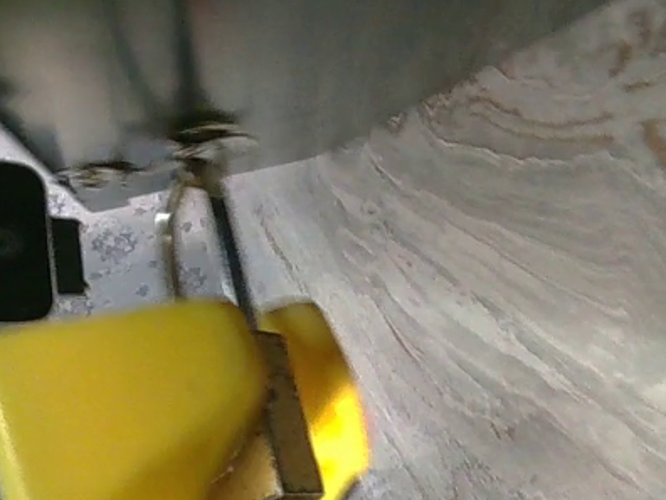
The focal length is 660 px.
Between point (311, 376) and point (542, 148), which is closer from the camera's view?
point (311, 376)

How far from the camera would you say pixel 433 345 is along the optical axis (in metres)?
0.196

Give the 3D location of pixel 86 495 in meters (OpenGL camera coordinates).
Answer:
(-0.030, -0.030, -0.076)

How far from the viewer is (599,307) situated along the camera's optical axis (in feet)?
0.402

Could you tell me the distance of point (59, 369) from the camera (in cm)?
8.3

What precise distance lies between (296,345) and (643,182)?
0.192 ft

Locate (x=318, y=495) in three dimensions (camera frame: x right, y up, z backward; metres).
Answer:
(-0.002, -0.034, -0.088)

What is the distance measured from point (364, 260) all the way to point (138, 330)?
15.5cm

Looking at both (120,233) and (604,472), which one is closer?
(604,472)

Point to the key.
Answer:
[231,255]

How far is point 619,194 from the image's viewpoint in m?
0.112

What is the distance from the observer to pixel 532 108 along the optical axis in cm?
12.8

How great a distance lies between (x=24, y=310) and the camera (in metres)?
0.156

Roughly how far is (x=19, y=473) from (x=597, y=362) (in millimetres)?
102

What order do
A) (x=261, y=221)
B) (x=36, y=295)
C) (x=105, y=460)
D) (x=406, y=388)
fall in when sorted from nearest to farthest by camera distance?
(x=105, y=460) → (x=36, y=295) → (x=406, y=388) → (x=261, y=221)

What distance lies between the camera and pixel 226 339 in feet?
0.286

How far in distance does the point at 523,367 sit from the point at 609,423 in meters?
0.027

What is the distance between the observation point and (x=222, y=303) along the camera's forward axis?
90 mm
